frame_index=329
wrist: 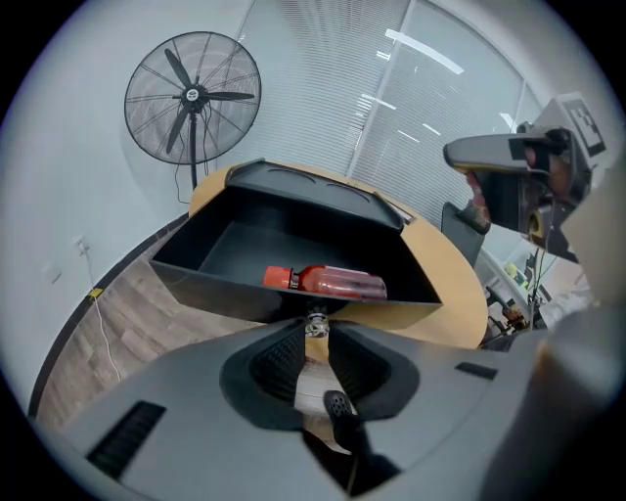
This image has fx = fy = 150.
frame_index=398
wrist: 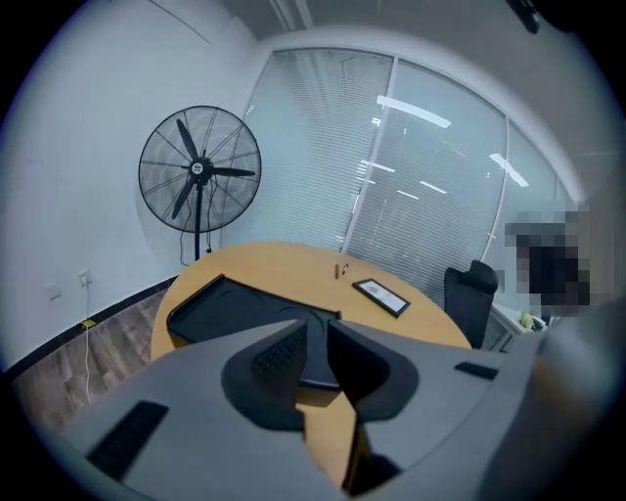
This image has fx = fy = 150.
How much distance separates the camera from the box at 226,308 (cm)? 20.2
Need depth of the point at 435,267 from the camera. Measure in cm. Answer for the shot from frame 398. 89.4
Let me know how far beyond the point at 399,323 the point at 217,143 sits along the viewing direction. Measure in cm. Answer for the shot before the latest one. 56.8
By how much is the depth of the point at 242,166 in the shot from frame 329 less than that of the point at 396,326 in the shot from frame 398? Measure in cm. 20.2
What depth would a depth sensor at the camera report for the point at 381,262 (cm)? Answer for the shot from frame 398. 98.2
